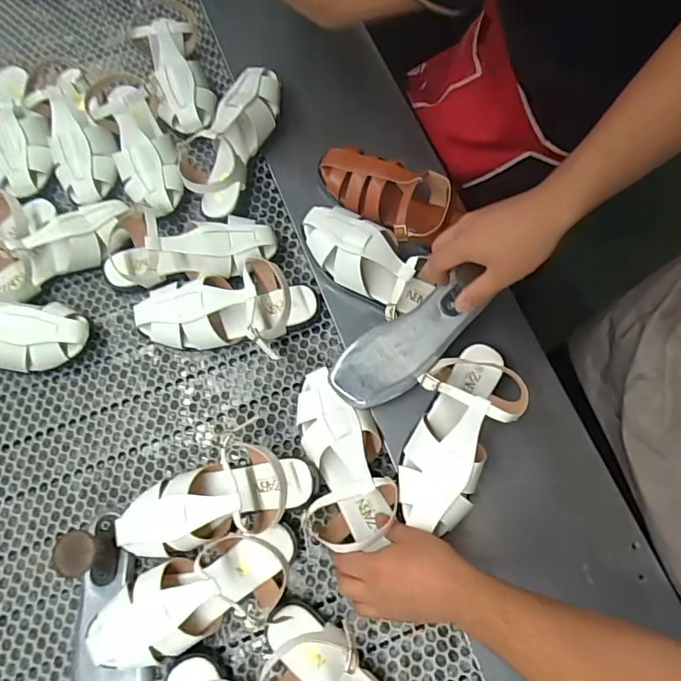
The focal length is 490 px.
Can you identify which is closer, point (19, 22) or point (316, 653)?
point (316, 653)

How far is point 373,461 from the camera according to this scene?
0.64 metres

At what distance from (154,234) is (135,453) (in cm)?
29.1

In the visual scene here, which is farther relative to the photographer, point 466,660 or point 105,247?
point 105,247

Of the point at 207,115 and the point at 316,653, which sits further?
the point at 207,115

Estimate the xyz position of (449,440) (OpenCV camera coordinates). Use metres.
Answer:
(0.124, 0.115, 0.564)

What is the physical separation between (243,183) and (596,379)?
58.7 centimetres

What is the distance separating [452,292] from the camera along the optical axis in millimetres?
624

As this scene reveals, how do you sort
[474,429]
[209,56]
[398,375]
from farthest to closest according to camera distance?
1. [209,56]
2. [398,375]
3. [474,429]

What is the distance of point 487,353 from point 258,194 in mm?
424

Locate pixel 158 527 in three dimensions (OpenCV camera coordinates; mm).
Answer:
(-211, 216, 571)

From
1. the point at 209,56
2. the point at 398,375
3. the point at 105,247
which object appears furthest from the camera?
the point at 209,56

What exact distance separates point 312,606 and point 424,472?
0.21 m

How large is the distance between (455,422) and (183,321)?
37.0cm

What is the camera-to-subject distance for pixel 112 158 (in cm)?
75.1

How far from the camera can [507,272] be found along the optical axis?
0.51 meters

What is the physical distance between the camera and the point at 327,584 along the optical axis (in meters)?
0.60

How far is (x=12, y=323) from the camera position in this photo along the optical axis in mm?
637

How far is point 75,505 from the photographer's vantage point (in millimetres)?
636

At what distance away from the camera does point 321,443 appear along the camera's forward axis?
60.5cm

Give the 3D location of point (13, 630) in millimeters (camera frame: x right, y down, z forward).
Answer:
(-392, 348, 592)

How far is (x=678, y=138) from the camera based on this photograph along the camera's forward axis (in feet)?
1.35

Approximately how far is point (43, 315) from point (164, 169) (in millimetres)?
270
